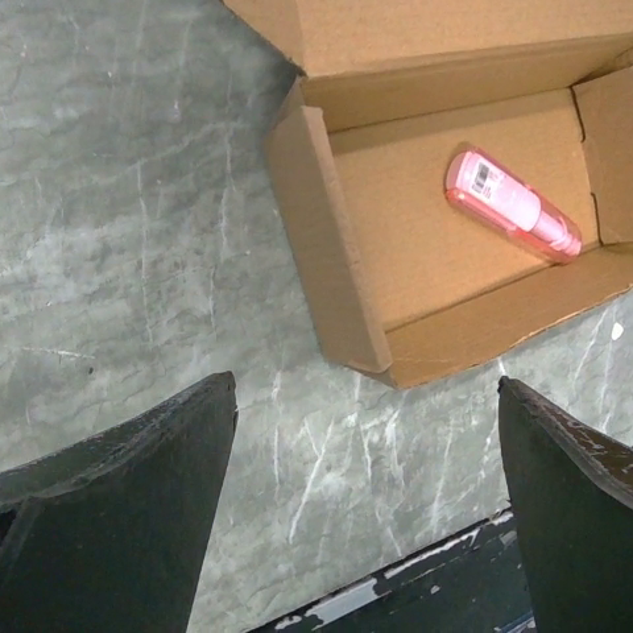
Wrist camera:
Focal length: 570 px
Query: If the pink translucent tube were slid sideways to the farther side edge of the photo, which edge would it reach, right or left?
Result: left
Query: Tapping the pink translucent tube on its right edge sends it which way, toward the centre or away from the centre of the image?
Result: toward the centre
